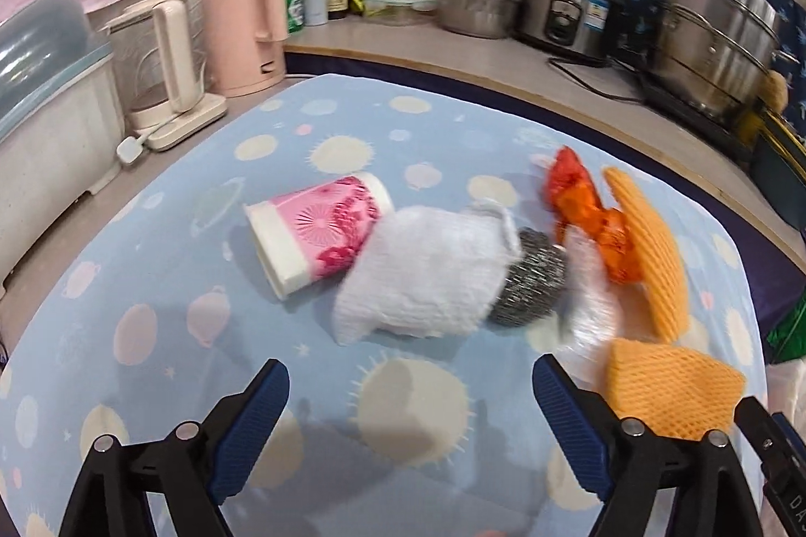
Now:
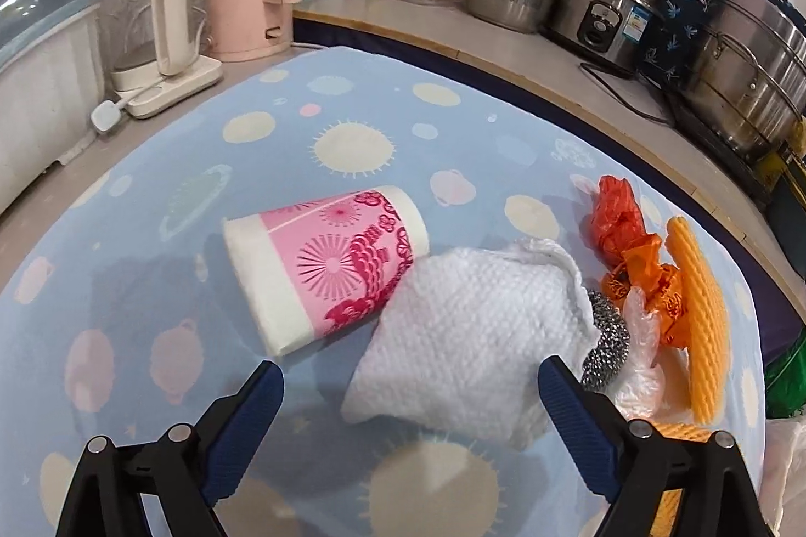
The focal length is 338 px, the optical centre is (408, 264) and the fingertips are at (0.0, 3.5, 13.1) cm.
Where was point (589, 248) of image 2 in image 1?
[547, 210]
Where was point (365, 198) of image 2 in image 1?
[343, 181]
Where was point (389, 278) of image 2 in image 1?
[363, 233]
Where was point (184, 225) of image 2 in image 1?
[211, 223]
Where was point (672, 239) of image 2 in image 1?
[612, 188]
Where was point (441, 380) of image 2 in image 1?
[394, 287]
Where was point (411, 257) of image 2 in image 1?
[378, 216]
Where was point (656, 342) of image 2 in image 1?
[601, 270]
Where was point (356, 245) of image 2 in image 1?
[337, 209]
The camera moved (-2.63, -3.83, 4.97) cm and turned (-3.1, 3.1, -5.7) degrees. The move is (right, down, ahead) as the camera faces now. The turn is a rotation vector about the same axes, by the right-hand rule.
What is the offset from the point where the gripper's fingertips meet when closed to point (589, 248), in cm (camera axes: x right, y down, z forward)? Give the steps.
Match in image 1: (547, 210)
Lens distortion: too large to triangulate
Depth ~ 23.3 cm
Right of the camera ~ 13.9 cm
Down from the camera ~ -1.2 cm
Offset = (right, down, depth) - fingertips = (13.9, -1.2, 23.3) - (0.0, 3.5, 13.1) = (13.9, -4.7, 10.2) cm
Between the fingers? no
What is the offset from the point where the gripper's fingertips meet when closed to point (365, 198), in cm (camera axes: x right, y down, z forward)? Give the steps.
Match in image 1: (343, 181)
Lens distortion: too large to triangulate
Depth ~ 15.1 cm
Right of the camera = (x - centre x) * depth / focal length = (365 - 408) * 15.1 / 338 = -1.9 cm
Down from the camera = (y - centre y) * depth / focal length = (198 - 264) * 15.1 / 338 = -2.9 cm
Offset = (right, down, depth) - fingertips = (-1.9, -2.9, 15.1) - (0.0, 3.5, 13.1) = (-1.9, -6.4, 2.0) cm
Between the fingers? no
